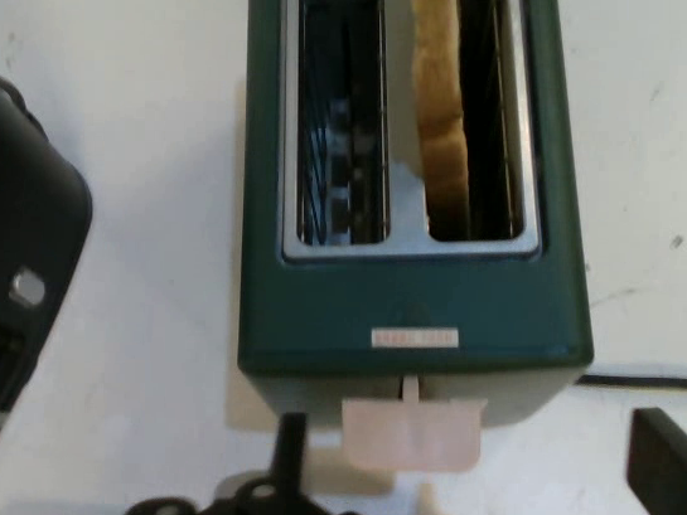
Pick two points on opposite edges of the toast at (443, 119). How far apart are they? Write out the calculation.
True span: about 1.6 cm
Opposite edges: (416, 121), (463, 118)
Span in the image = sqrt((463 - 416)^2 + (121 - 118)^2) = 47 px
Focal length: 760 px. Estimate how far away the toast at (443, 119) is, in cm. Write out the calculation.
Distance from the camera = focal length * true span / span in the image = 760 * 1.6 / 47 = 25.9 cm
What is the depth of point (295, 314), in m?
0.270
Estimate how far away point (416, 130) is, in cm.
28.6
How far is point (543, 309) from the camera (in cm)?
26.3
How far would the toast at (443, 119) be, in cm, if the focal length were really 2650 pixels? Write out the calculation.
Distance from the camera = focal length * true span / span in the image = 2650 * 1.6 / 47 = 90.2 cm
